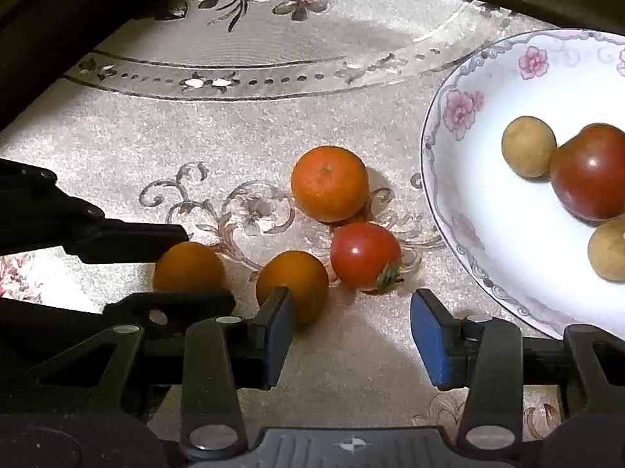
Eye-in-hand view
Question: How far should the jaws open to grab the small orange fruit at pixel (329, 182)? Roughly is fine.
Answer: roughly 3 centimetres

Question: Distance of the small orange fruit at pixel (329, 182) from the lens? Roughly is fine.
Answer: The small orange fruit at pixel (329, 182) sits about 21 centimetres away.

Question: distance camera the white flowered plate
Roughly is fine.
Answer: Depth: 20 centimetres.

